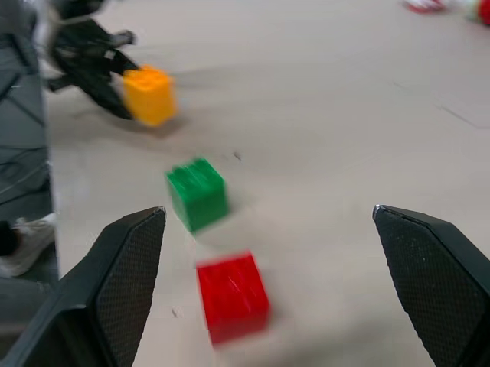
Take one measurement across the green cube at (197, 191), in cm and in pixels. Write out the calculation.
Real size: about 4.6 cm
Endpoints: (183, 165), (214, 222)
Size in the image = sqrt((214 - 183)^2 + (222 - 165)^2) = 65 px
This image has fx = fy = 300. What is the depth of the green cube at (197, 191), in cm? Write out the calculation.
Distance from the camera = focal length * real size / size in the image = 300 * 4.6 / 65 = 21.2 cm
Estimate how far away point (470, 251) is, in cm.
6.7
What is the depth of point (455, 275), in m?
0.064
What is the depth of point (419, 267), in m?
0.077
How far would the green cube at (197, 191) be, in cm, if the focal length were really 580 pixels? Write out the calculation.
Distance from the camera = focal length * real size / size in the image = 580 * 4.6 / 65 = 41.0 cm
